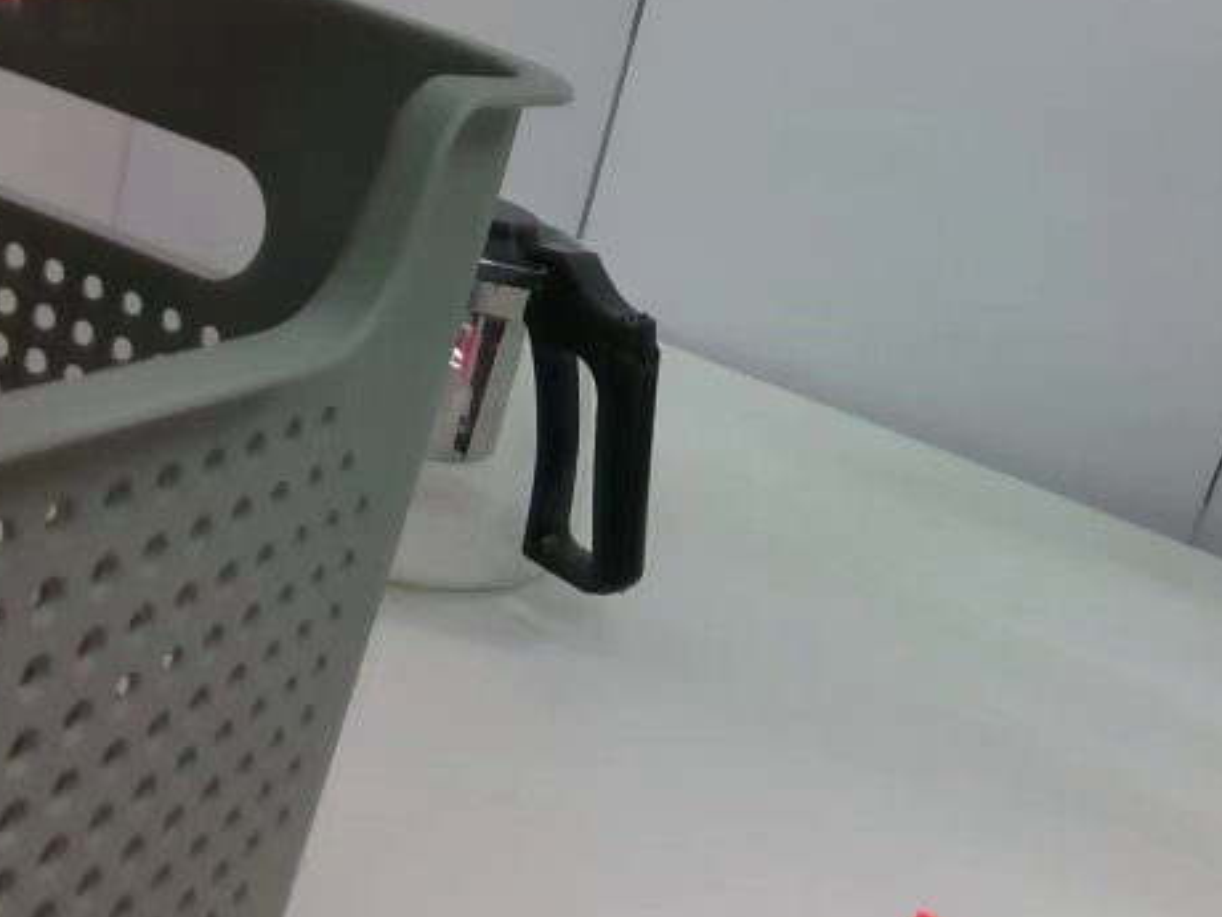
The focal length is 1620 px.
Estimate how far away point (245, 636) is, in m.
0.252
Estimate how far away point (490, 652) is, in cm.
50.2
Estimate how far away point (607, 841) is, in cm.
42.4
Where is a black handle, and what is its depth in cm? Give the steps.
Pixel: (575, 312)
Edges: (589, 591), (592, 253)
Size in the image = sqrt((592 - 589)^2 + (591 - 253)^2) = 338 px
Actual size ≈ 10.7 cm
Depth = focal length * actual size / size in the image = 1620 * 10.7 / 338 = 51.3 cm
